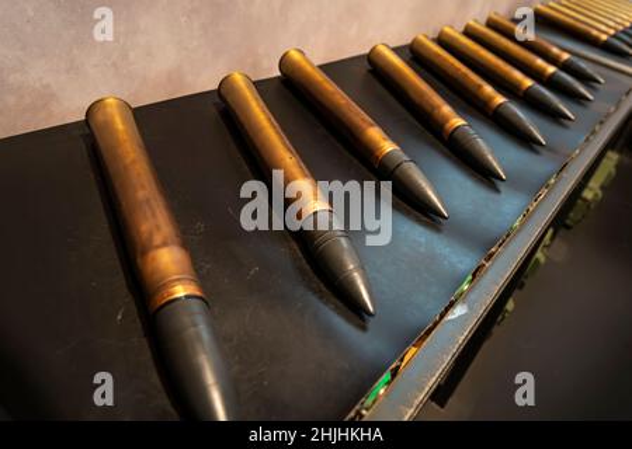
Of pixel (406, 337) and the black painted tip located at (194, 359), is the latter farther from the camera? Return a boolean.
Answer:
false
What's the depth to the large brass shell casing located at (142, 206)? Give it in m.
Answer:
0.444 meters
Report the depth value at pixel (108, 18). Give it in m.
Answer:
0.528 meters
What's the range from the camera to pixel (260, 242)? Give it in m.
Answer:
0.487 meters
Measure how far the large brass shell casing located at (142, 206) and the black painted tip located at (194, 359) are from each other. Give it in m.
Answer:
0.129 meters
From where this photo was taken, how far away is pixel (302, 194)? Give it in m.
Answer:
0.494 meters
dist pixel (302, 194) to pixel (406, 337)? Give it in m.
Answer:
0.139 meters
